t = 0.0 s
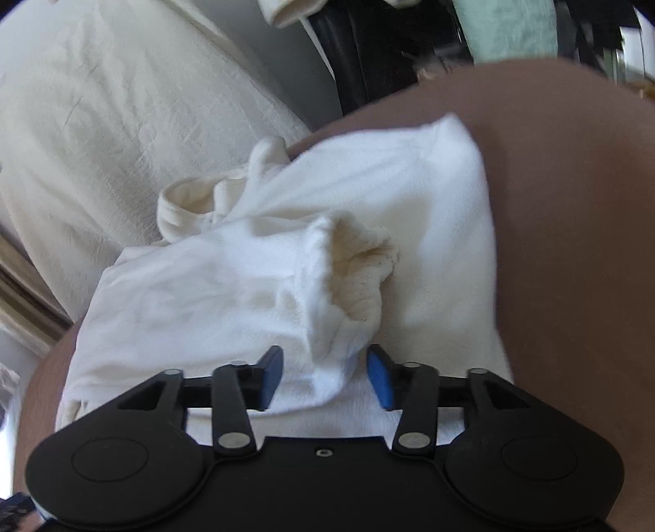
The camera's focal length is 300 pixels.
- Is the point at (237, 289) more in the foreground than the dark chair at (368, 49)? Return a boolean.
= True
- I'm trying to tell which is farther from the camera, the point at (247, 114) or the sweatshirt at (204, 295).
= point at (247, 114)
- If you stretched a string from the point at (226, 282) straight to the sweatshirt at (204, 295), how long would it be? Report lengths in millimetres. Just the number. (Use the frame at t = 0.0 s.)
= 25
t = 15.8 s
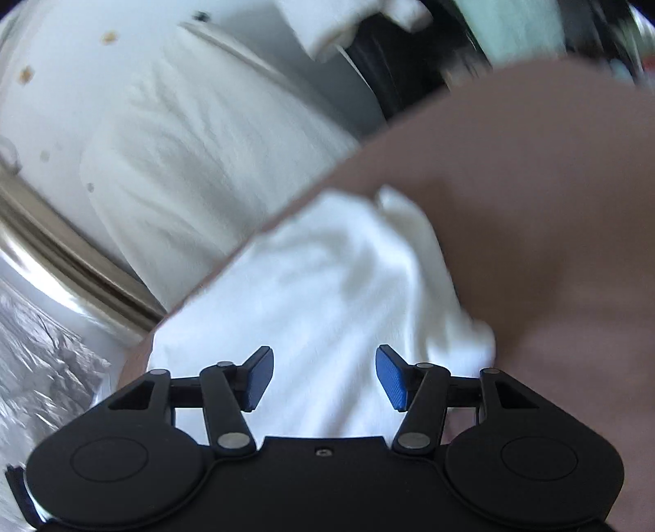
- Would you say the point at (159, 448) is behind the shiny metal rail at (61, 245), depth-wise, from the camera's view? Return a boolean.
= False
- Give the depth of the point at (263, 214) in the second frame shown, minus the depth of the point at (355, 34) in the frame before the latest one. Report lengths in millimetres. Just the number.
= 282
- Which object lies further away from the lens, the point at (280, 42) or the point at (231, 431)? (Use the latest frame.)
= point at (280, 42)
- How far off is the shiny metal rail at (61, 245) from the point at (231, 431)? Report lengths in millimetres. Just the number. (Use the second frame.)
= 1532
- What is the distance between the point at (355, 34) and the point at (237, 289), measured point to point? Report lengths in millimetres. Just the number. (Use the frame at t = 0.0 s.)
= 643
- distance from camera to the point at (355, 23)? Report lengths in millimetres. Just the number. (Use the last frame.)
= 487
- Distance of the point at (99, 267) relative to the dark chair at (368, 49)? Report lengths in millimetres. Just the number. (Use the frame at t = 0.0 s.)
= 858
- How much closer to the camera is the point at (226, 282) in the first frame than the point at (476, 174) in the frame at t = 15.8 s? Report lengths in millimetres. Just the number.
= 48
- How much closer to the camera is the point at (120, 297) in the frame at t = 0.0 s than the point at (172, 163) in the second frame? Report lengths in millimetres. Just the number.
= 381
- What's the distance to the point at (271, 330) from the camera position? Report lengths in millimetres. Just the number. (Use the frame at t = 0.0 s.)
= 202
